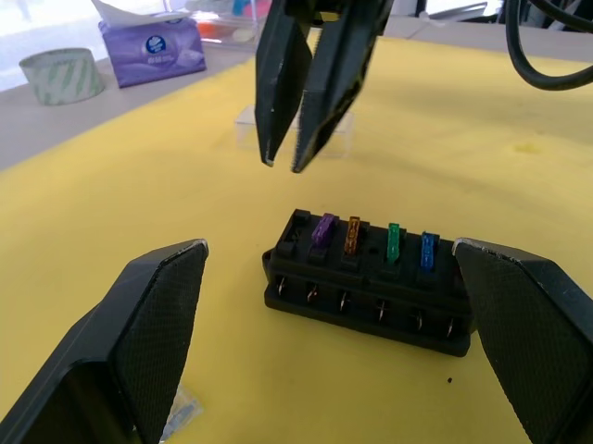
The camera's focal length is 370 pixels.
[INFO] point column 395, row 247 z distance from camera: 16 cm.
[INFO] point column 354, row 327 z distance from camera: 17 cm.
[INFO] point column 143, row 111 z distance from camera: 37 cm.
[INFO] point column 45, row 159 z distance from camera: 30 cm.
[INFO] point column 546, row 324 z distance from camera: 7 cm.
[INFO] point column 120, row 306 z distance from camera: 7 cm.
